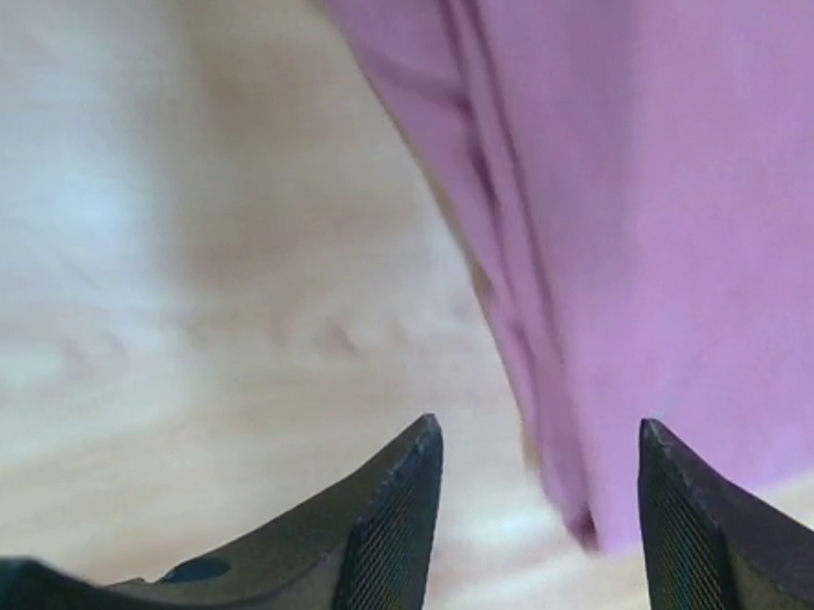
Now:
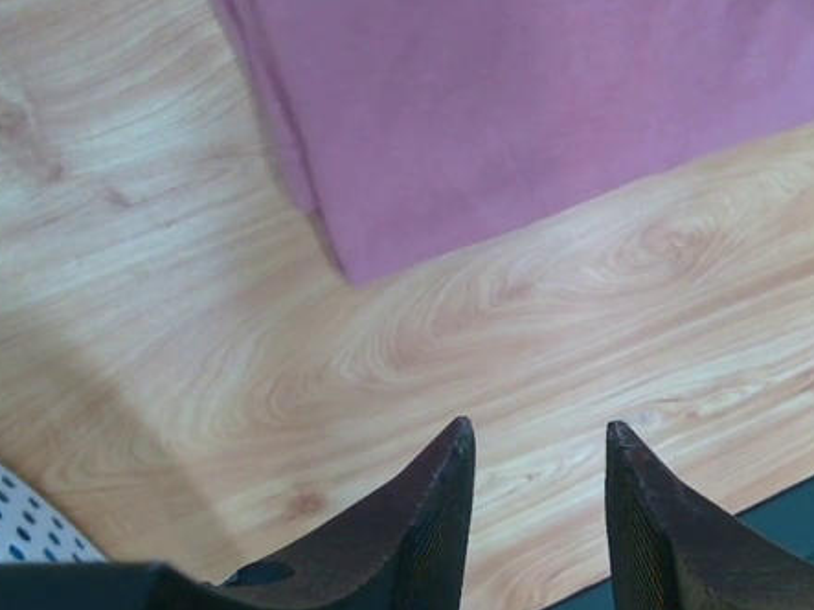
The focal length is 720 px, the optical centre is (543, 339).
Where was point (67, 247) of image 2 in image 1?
out of view
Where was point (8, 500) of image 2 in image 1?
out of view
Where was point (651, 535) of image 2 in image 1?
on the gripper
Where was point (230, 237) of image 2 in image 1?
out of view
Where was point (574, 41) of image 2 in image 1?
hidden
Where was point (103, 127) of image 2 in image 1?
out of view
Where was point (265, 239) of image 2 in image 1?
out of view
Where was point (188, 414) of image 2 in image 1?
out of view
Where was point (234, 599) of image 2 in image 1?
on the gripper
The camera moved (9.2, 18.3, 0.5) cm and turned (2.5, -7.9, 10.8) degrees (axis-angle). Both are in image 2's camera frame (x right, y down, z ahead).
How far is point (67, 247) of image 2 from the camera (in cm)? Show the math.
In image 1: out of view, so can't triangulate
Depth by eye: about 24.0 cm
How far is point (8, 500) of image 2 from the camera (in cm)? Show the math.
In image 1: out of view, so can't triangulate
Depth by eye: about 23.2 cm
